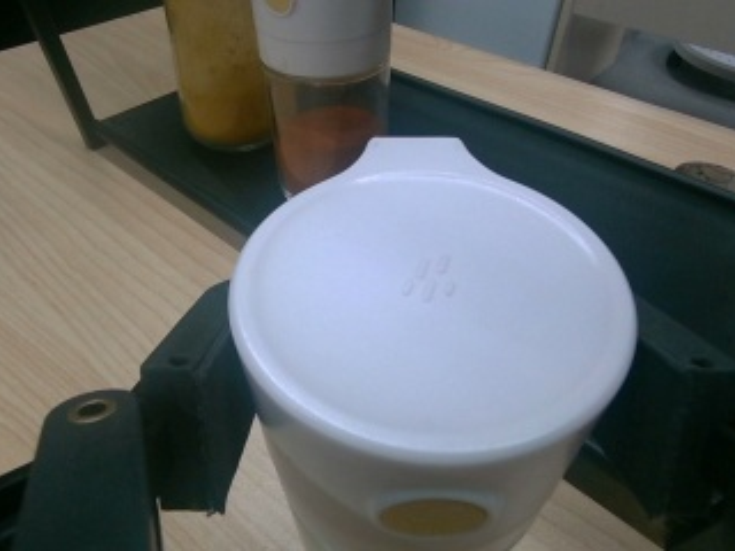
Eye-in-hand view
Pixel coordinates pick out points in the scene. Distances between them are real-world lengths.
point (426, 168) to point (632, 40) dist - 260 centimeters
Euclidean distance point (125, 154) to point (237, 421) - 35 centimeters
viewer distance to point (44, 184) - 35 centimeters
